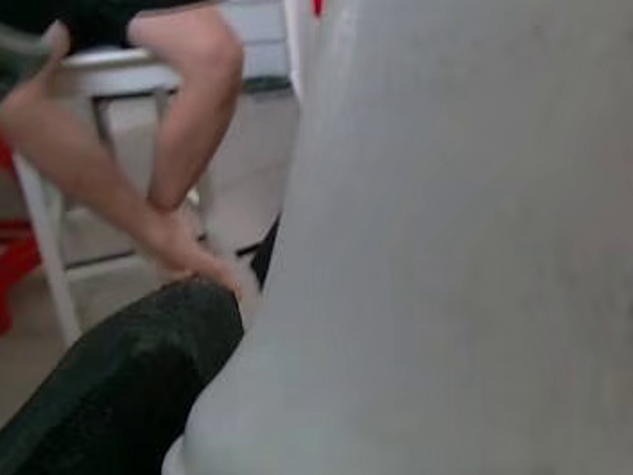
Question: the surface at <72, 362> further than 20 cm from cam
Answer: No.

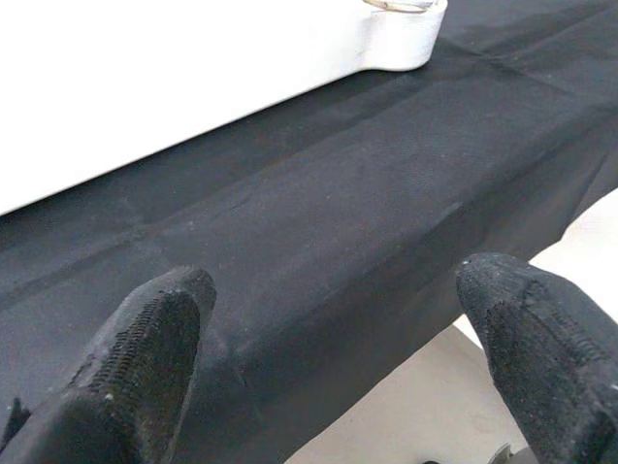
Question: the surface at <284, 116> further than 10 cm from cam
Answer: Yes.

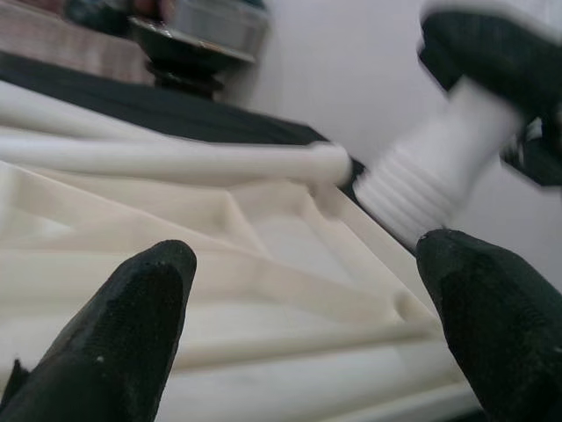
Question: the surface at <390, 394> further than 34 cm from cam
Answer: No.

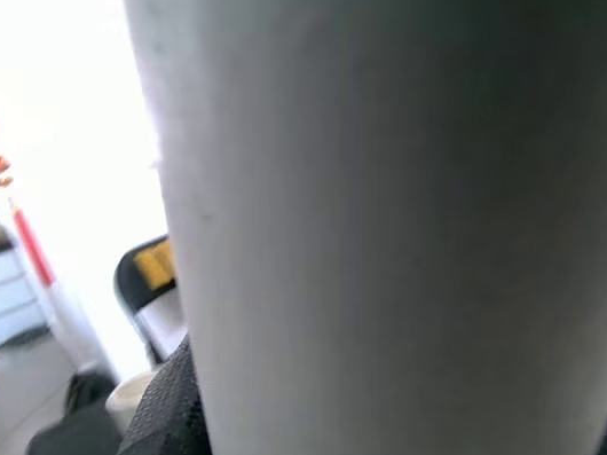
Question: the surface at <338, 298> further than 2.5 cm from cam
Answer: Yes.

